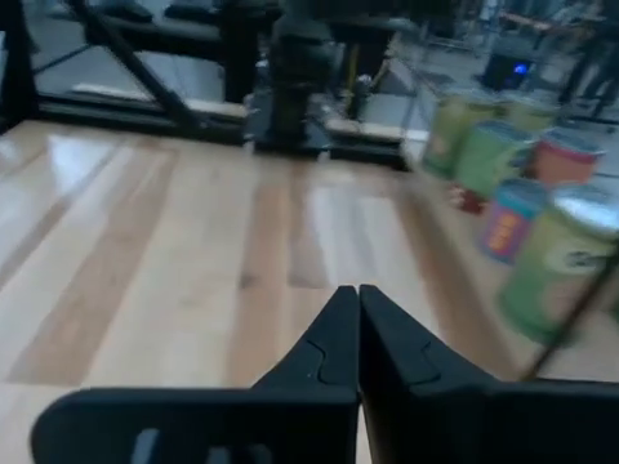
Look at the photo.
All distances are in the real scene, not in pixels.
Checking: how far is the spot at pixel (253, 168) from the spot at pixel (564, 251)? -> 0.392 m
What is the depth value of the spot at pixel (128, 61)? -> 0.543 m
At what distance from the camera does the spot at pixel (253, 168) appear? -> 0.562 m
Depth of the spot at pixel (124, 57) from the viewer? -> 0.541 m
